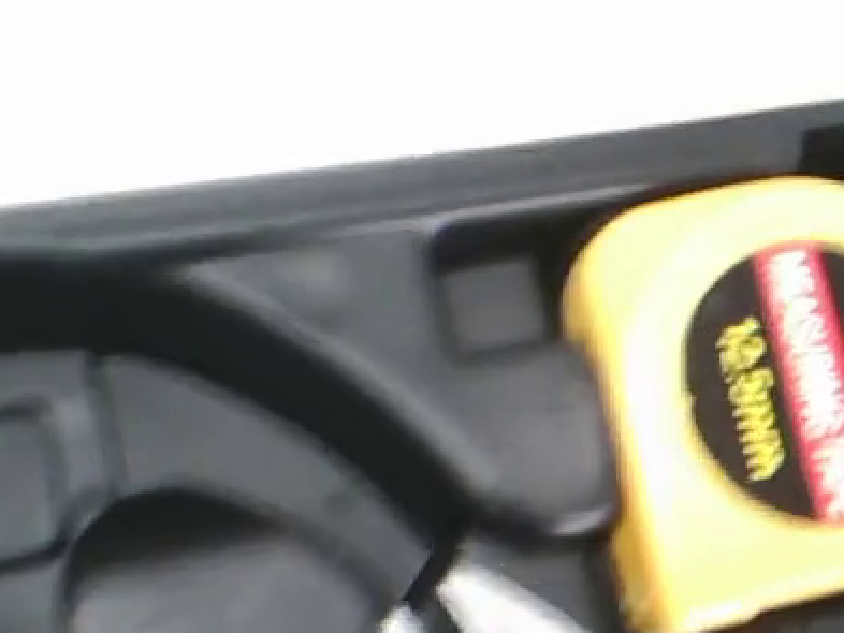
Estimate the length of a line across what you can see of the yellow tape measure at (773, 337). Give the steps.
True size ≈ 5.3 cm
Endpoints: (740, 185), (831, 594)
Size in the image = √((831 − 740)² + (594 − 185)²) = 419 px
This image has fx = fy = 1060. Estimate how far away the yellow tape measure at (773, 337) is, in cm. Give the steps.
Distance = focal length × true size / size in the image = 1060 × 5.3 / 419 = 13.4 cm
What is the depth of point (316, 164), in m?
0.16
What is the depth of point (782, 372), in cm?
13.3
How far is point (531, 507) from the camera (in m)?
0.13
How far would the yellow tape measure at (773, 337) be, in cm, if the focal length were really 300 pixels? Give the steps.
Distance = focal length × true size / size in the image = 300 × 5.3 / 419 = 3.8 cm
